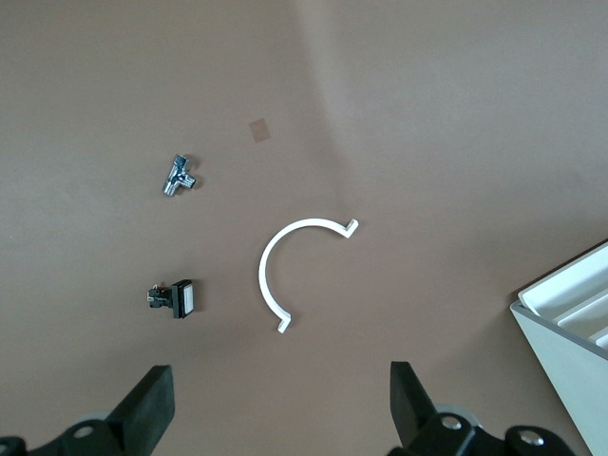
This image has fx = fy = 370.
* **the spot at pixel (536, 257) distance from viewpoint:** 56.4 centimeters
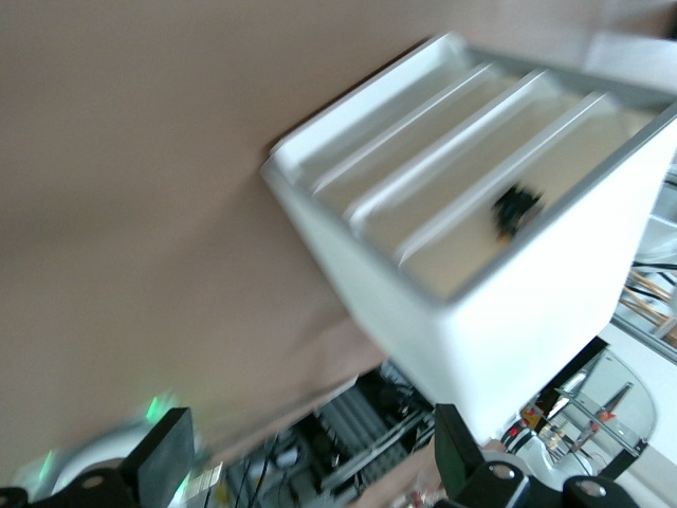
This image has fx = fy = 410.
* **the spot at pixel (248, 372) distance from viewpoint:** 63.7 centimeters
